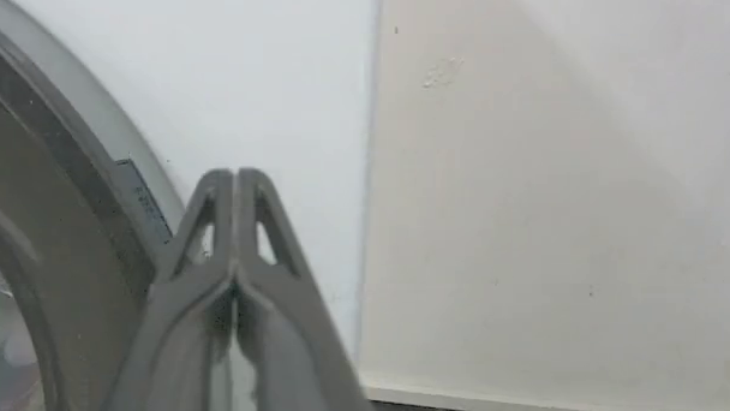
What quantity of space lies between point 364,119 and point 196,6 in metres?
0.081

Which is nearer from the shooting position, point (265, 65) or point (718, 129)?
point (265, 65)

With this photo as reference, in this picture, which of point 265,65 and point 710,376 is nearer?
point 265,65

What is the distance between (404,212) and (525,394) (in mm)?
331

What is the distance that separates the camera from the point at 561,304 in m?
0.895

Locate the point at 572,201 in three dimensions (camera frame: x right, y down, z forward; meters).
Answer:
(0.258, -0.008, 0.842)

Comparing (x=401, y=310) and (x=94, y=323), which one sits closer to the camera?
(x=94, y=323)

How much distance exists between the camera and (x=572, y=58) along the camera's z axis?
30.59 inches

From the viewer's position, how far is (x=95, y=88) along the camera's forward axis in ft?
0.727

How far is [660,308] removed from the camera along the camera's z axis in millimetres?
901

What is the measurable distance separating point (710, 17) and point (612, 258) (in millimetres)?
316

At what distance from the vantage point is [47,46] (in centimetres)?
20.8

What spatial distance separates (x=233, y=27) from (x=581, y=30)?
639 millimetres

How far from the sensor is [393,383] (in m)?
0.941

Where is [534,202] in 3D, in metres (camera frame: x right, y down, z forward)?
(0.213, -0.007, 0.840)

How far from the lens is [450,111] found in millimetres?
793

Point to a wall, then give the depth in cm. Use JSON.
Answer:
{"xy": [658, 87], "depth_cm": 79.5}

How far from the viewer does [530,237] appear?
0.858 meters
